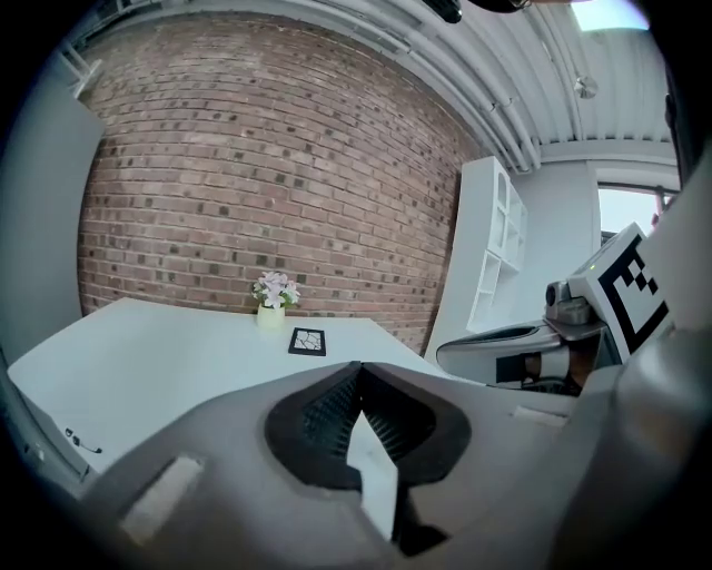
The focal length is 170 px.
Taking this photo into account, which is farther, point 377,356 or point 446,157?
point 446,157

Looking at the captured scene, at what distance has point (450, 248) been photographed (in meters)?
1.145

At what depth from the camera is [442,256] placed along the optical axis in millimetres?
1116

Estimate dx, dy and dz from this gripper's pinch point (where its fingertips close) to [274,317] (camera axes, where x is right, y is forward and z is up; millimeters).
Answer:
(-300, 432, -70)

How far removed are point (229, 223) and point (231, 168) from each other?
220mm

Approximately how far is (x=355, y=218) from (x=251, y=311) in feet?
2.044

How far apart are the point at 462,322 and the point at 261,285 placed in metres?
1.097

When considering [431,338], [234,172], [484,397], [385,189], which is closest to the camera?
[484,397]

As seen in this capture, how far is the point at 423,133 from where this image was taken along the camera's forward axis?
84.2cm

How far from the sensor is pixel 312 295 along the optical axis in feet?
2.461

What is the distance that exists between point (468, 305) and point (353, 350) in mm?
797

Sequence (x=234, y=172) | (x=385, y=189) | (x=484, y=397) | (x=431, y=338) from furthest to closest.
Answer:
(x=431, y=338), (x=385, y=189), (x=234, y=172), (x=484, y=397)

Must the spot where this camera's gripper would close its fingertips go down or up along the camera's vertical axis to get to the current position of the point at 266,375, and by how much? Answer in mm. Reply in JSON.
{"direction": "down", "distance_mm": 164}

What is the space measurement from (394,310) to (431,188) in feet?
2.657

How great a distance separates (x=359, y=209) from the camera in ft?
2.532

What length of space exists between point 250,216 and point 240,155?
26.1cm

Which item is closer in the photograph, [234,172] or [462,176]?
[234,172]

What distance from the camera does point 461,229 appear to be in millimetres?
1003

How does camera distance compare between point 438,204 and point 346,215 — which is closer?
point 346,215

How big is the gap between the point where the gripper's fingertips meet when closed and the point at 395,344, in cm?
56.4

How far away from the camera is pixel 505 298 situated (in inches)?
52.35

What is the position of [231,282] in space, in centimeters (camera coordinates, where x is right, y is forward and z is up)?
(-50.7, 58.3, 0.1)

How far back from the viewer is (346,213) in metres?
0.745

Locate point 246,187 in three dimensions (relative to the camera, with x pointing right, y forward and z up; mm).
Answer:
(-437, 535, 370)

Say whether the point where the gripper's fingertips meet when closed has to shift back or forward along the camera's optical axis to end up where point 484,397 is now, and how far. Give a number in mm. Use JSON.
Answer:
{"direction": "back", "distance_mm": 59}

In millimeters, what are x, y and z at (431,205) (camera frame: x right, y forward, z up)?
(465, 976, 494)

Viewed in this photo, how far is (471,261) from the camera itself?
934mm
